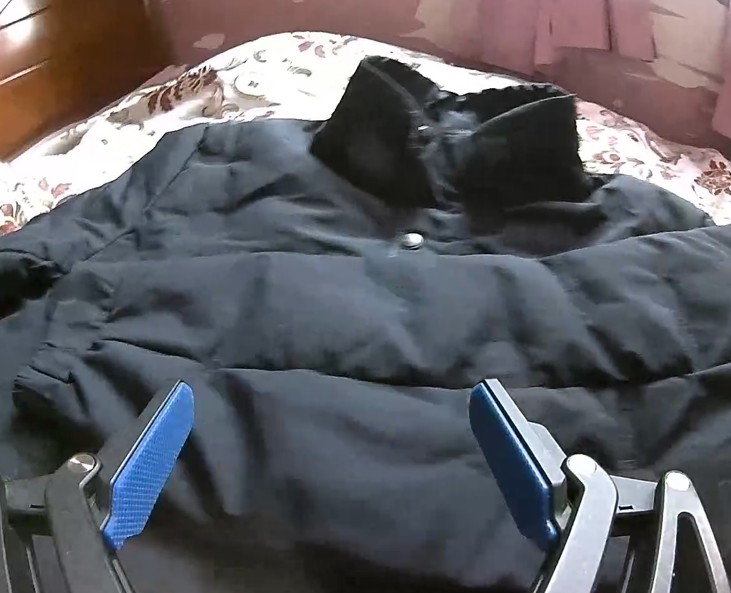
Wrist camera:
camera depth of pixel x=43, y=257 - 19 cm
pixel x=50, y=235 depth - 21 cm
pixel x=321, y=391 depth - 15 cm
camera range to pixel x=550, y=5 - 61 cm
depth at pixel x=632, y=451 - 14 cm
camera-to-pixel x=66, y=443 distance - 13 cm
